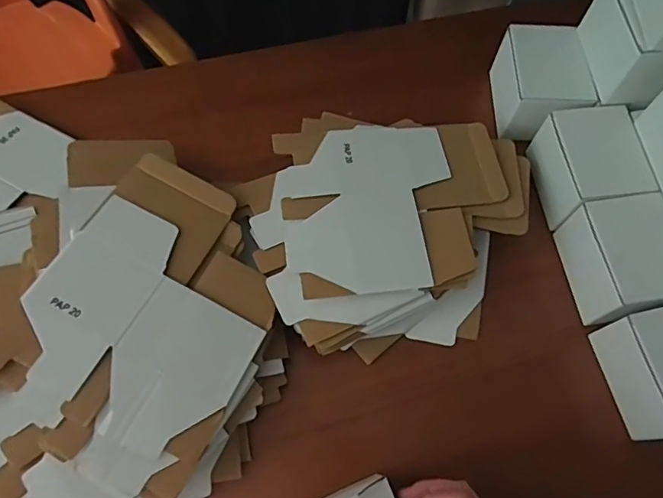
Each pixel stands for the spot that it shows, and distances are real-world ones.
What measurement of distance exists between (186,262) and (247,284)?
0.063m

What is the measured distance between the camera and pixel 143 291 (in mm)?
483

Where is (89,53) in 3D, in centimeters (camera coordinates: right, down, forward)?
(-42.7, -34.6, 92.1)

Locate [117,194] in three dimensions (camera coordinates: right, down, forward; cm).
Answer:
(-21.5, -5.5, 52.4)

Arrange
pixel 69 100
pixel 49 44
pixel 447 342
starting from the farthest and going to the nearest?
pixel 49 44 → pixel 69 100 → pixel 447 342

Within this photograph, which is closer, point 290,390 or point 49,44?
point 290,390

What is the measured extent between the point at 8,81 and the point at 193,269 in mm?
671

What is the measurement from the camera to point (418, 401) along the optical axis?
551 millimetres

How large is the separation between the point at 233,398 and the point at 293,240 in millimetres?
162

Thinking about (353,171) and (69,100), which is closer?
(353,171)

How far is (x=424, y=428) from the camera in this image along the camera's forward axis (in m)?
0.549

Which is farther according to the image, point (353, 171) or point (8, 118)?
point (8, 118)

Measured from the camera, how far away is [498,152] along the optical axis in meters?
0.599

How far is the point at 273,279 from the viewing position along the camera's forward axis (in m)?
0.518

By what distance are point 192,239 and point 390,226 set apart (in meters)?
0.203

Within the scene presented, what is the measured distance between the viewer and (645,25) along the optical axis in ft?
1.732

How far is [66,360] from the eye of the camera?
442mm

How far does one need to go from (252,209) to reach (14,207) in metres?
0.270

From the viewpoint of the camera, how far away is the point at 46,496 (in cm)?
42.3

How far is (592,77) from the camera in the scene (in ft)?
1.937

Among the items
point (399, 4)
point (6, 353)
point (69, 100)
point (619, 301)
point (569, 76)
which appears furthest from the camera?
point (399, 4)

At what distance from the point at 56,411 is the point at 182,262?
16.5 centimetres

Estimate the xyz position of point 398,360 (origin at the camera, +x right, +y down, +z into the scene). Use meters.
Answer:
(0.072, 0.121, 0.553)
